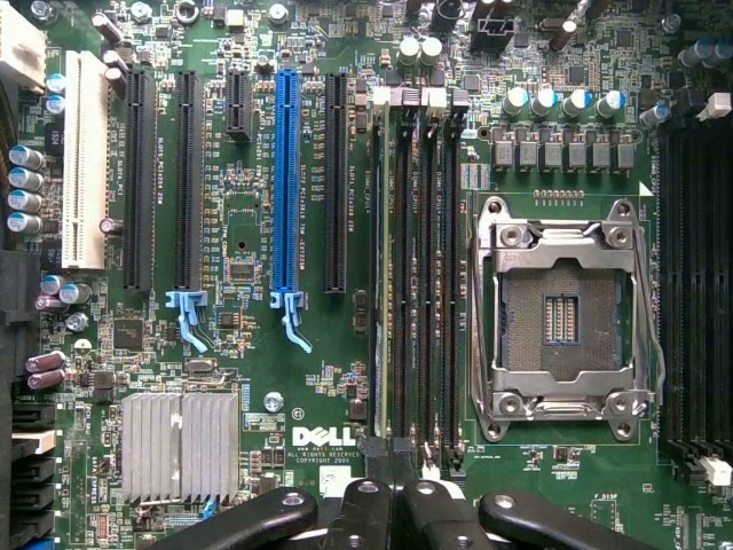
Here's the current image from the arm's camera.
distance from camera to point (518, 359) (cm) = 19
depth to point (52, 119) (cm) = 19
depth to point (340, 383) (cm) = 19
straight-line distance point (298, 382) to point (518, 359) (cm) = 9
